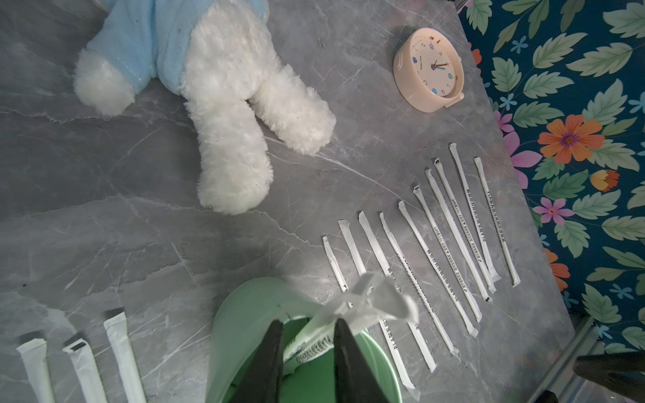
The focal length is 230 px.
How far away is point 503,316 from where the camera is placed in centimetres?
39.1

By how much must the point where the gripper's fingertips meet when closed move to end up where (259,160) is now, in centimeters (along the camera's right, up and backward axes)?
(-5.1, 9.0, -12.7)

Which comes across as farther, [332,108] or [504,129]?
[504,129]

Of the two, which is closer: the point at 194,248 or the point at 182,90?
the point at 182,90

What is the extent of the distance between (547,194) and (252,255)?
65.2cm

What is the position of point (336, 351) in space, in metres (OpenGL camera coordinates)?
(0.009, -0.052, -0.085)

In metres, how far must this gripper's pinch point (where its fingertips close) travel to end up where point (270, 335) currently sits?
0.02

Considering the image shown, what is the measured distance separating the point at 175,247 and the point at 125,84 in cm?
14.2

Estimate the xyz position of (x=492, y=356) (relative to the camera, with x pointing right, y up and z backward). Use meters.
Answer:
(0.294, -0.234, -0.366)

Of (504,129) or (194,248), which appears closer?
(194,248)

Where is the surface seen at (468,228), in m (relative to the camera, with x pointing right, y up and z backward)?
(0.276, -0.042, -0.395)

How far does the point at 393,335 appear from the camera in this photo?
306 mm

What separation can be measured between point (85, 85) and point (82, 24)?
0.375 ft

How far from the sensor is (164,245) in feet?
0.75

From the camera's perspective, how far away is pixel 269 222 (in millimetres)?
270

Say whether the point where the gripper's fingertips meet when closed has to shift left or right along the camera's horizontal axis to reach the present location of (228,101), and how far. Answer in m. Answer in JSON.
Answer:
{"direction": "left", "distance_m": 0.075}

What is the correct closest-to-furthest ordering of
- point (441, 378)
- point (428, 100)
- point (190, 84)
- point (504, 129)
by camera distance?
point (190, 84)
point (441, 378)
point (428, 100)
point (504, 129)

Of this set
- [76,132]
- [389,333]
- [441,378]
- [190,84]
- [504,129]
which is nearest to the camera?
[190,84]

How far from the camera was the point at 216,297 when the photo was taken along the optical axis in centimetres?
23.7

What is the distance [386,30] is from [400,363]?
50.2 centimetres

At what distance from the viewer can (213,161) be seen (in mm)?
206

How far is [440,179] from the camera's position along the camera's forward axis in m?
0.39

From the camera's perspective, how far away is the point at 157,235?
0.23m

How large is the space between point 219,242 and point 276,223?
0.07m

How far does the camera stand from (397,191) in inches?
13.79

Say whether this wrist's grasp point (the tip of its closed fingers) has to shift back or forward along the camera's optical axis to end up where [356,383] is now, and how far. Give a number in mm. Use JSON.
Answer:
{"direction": "back", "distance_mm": 33}

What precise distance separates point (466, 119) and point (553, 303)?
1.272ft
